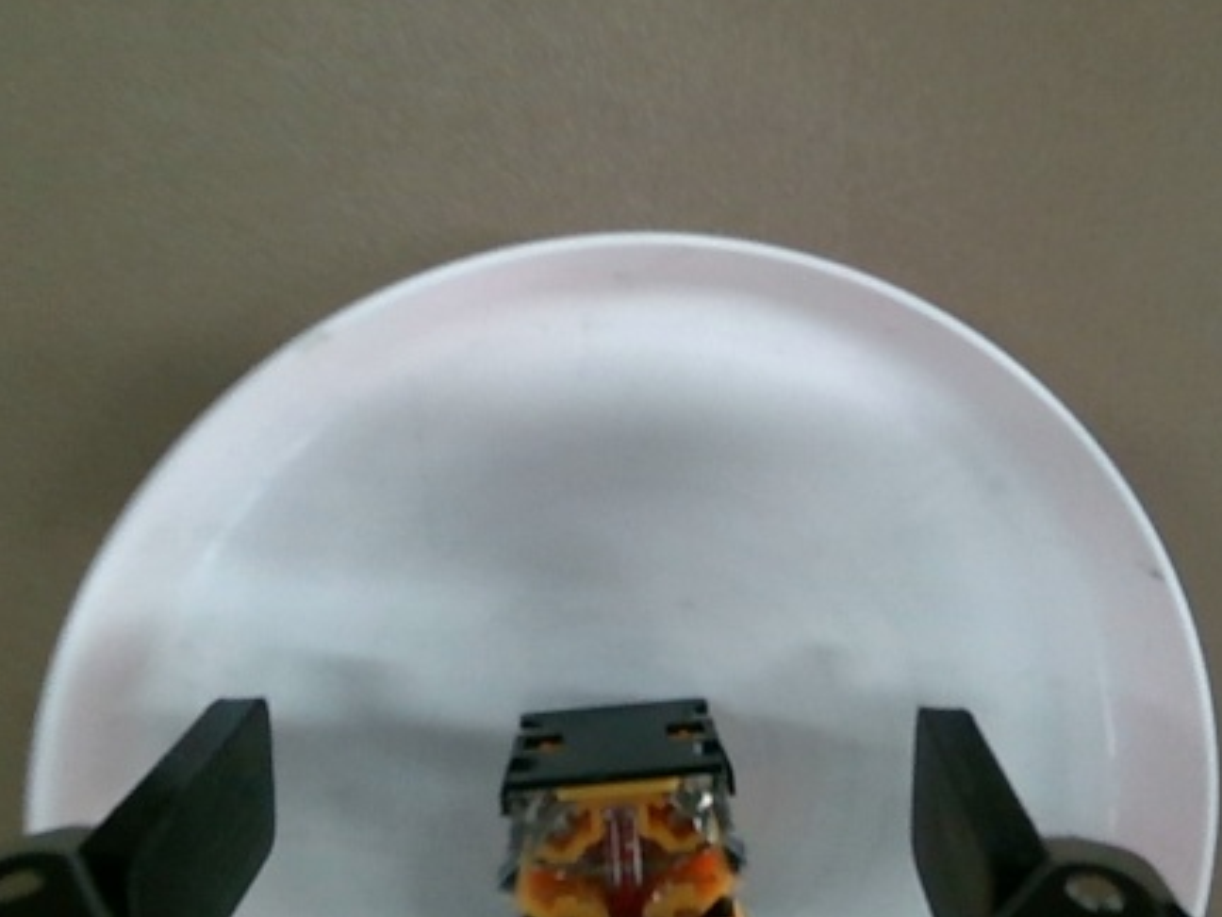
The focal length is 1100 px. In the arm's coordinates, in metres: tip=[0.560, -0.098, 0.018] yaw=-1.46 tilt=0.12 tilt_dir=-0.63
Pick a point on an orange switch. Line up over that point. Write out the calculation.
Orange switch: at (618, 856)
Going straight down, the gripper lands at: (601, 718)
Gap right in the picture ≈ 0.002 m
Gap up in the picture ≈ -0.013 m
Picture right, in the arm's axes = (cos(yaw), sin(yaw)) = (cos(-1.46), sin(-1.46)) = (0.111, -0.994)
Picture up, in the arm's axes = (-sin(yaw), cos(yaw)) = (0.994, 0.111)
Move = gap right × picture right + gap up × picture up = 0.002 × (0.111, -0.994) + (-0.013) × (0.994, 0.111) = (-0.013, -0.003) m
Target = tip + move = (0.560, -0.098) + (-0.013, -0.003) = (0.547, -0.101) m
Distance to move = √((-0.013)² + (-0.003)²) = 0.013 m
Already lined up (within 0.02 m)? 0.013 < 0.02, so yes
